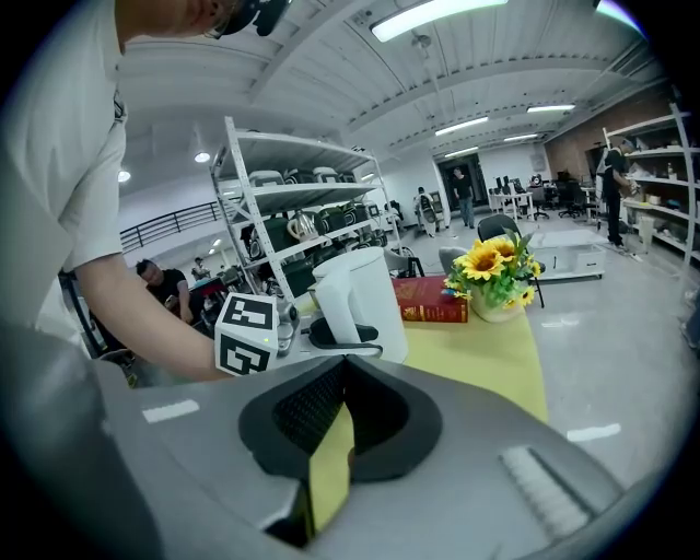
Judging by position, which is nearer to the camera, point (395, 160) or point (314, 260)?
point (314, 260)

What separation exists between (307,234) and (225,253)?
7060 millimetres

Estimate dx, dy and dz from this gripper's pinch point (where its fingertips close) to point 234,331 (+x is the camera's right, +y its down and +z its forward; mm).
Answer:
(-101, 1, 30)

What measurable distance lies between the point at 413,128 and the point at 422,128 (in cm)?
26.4

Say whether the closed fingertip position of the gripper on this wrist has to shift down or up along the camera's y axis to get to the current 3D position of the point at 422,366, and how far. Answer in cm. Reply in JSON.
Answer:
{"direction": "down", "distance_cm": 12.2}

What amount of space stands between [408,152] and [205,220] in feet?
25.733

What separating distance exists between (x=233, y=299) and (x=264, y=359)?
8.3cm

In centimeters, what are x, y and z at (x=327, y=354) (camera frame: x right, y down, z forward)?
(-2.3, 9.2, 18.0)

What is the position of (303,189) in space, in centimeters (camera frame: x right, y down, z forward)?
(-33.2, -65.3, 115.8)

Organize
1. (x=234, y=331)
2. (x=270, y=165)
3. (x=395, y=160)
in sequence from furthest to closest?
(x=395, y=160), (x=270, y=165), (x=234, y=331)

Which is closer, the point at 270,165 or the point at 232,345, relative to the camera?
the point at 232,345

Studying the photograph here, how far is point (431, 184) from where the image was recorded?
184.67 inches

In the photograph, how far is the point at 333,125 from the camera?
219.0 centimetres

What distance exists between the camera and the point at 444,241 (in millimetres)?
3643

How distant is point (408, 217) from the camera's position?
217.31 inches

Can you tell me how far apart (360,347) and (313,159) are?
1.983 m

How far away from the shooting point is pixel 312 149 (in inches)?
52.78

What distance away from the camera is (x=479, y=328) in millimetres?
296

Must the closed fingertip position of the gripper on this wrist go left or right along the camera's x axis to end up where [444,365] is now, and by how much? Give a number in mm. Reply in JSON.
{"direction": "right", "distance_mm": 188}

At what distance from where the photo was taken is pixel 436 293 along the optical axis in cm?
40.4

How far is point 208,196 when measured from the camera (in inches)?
199.47

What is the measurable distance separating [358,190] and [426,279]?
5.902 ft

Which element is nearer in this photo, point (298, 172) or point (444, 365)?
point (444, 365)

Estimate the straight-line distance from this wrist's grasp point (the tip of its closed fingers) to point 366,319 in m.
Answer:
0.131

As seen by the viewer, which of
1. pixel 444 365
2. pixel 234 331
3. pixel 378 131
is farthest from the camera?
pixel 378 131

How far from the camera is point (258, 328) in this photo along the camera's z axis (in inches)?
6.10

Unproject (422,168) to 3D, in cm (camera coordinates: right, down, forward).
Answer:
(248.2, -350.9, 462.9)
